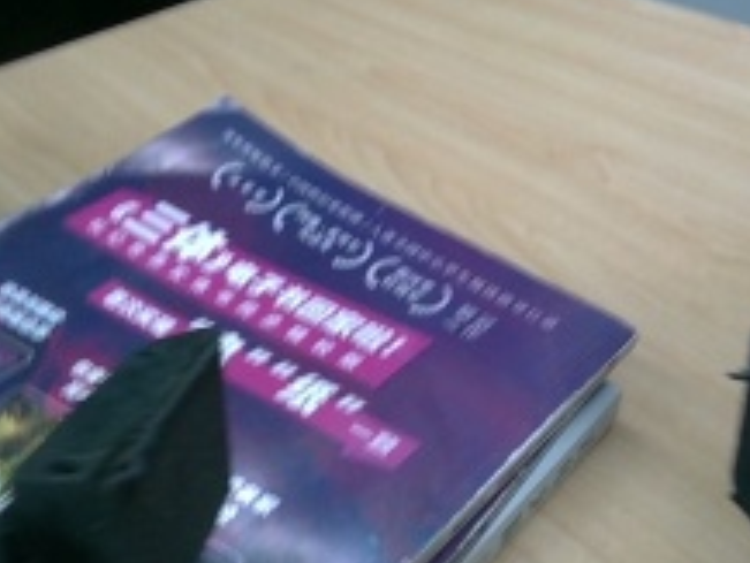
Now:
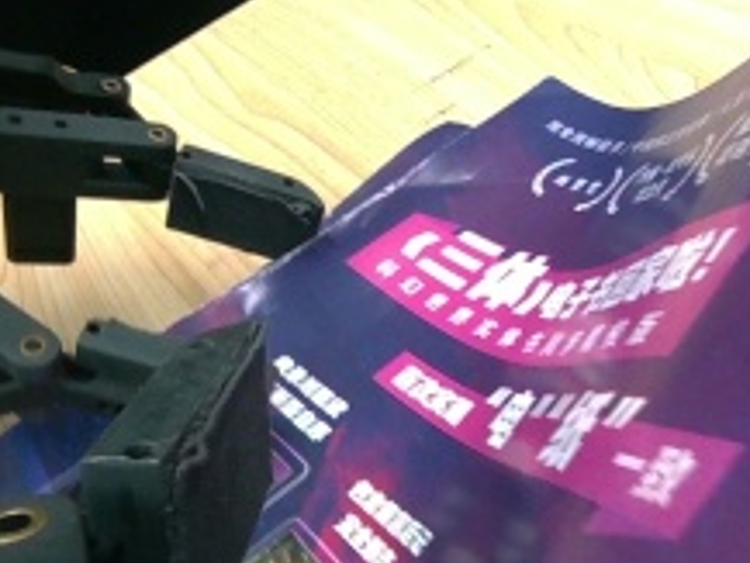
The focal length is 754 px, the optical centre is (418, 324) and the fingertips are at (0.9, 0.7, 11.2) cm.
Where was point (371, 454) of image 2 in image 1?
[89, 344]
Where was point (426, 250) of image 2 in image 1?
[129, 213]
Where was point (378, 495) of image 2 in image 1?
[98, 369]
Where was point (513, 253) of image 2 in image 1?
[198, 221]
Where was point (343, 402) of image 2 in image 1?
[62, 310]
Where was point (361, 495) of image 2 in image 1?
[82, 369]
